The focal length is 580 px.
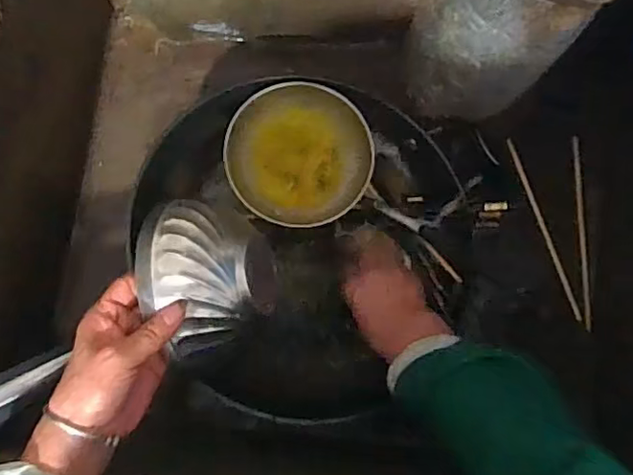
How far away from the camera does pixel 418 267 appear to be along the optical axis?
620 mm

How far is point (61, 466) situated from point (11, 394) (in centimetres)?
11.1

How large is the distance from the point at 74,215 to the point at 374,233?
34.5 cm

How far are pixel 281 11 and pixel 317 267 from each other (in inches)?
11.05

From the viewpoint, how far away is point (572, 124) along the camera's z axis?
68.1 centimetres

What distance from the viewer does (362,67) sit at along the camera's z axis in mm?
670

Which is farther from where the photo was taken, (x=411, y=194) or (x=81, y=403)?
(x=411, y=194)

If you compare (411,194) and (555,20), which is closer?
(555,20)

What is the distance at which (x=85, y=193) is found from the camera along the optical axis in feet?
2.204

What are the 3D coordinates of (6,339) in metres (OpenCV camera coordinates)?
(-0.300, 0.099, 0.544)

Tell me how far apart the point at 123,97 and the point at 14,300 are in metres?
0.288

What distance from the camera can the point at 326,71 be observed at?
67.5 cm

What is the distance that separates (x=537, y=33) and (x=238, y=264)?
0.269 metres

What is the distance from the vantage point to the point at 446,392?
1.454ft

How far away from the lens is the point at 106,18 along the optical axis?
65.4 centimetres

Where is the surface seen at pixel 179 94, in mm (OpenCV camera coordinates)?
(-174, -181, 728)

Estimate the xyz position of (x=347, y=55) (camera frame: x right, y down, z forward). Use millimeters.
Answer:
(35, -210, 676)

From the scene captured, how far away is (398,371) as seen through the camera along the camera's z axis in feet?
1.641

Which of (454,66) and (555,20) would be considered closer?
(555,20)

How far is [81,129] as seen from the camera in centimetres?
64.6

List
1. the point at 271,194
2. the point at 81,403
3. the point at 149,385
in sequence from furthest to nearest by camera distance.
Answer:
the point at 271,194
the point at 149,385
the point at 81,403

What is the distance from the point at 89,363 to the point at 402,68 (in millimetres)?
455

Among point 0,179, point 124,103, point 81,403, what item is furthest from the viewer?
point 124,103
